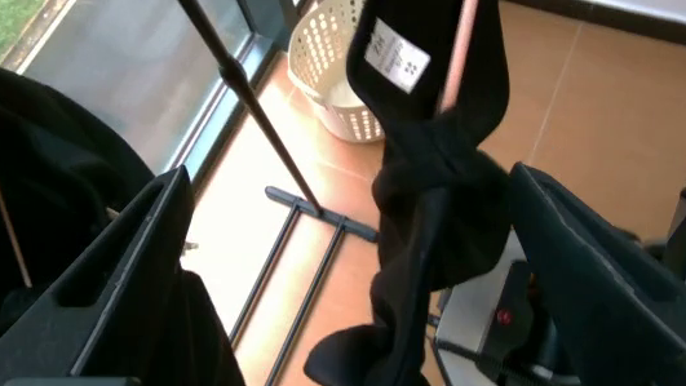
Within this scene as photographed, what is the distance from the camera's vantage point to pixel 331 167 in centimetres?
141.4

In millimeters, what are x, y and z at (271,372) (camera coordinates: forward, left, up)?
(1218, 212, -529)

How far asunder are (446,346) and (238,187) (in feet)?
2.716

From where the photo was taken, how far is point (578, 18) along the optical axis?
1.454 metres

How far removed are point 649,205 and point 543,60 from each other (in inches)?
22.25

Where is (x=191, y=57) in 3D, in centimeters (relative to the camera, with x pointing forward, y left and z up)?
(129.7, 48.0, 42.9)

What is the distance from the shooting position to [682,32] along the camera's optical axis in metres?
1.341

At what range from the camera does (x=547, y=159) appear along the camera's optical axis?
134.1 centimetres

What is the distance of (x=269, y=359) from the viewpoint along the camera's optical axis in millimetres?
1238

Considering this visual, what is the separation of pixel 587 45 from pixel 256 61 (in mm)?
1132

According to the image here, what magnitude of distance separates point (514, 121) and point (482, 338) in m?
0.748

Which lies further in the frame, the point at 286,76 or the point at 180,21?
the point at 286,76

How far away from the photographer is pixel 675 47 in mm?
1404

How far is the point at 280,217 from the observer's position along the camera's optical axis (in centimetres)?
137.1

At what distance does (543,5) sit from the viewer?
1.467m

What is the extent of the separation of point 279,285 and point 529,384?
0.720m

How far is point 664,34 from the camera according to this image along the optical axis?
1365 mm

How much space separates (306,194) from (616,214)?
2.982 feet

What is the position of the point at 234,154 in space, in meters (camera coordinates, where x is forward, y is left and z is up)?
(1.461, 0.386, 0.138)
